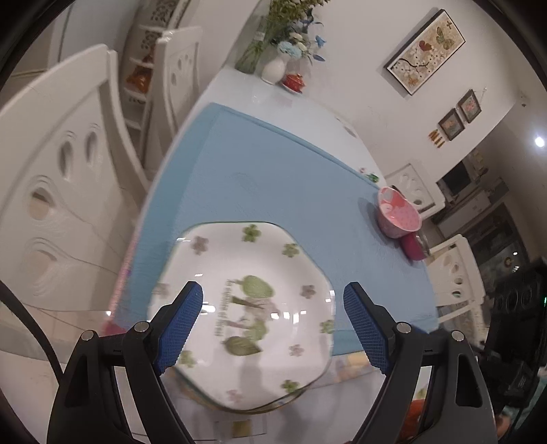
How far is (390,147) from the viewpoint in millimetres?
1176

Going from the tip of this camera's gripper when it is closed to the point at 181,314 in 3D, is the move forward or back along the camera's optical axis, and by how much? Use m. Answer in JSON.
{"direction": "back", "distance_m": 0.046}

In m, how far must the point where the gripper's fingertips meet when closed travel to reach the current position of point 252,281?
0.102

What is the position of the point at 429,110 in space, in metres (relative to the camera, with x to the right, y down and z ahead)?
(1.011, -0.741, 0.900)

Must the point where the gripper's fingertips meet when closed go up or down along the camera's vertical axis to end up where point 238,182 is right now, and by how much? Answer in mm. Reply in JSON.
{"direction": "up", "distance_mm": 103}

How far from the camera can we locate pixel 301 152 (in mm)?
484

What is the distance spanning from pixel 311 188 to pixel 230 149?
179 mm

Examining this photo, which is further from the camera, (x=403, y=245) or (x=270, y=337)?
(x=403, y=245)

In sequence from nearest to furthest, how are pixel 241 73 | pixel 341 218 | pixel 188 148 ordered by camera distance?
1. pixel 188 148
2. pixel 341 218
3. pixel 241 73

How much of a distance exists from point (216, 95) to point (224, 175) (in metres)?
0.337

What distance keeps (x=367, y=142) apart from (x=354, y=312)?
1.335 metres

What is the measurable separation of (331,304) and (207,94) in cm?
55.6

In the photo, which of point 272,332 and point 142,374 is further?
point 272,332

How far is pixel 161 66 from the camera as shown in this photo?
0.915 ft

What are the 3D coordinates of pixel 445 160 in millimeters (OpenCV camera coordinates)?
(1428, -538, 1216)

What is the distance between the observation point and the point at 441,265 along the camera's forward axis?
72.8cm

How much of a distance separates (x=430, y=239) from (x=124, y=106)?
4.465m

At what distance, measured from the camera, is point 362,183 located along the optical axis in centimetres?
58.4

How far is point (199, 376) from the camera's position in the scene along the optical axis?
133 millimetres

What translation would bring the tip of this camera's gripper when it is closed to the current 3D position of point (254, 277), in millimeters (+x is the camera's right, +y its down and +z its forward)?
(-19, 23, 99)

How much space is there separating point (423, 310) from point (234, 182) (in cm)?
56.5

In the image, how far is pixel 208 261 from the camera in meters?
0.196

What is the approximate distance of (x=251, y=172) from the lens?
0.351 metres

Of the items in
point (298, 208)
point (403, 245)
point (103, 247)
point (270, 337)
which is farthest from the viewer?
point (403, 245)

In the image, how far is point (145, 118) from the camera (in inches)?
27.99

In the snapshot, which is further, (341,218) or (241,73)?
(241,73)

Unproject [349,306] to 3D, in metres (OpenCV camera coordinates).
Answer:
(0.042, 0.044, 0.103)
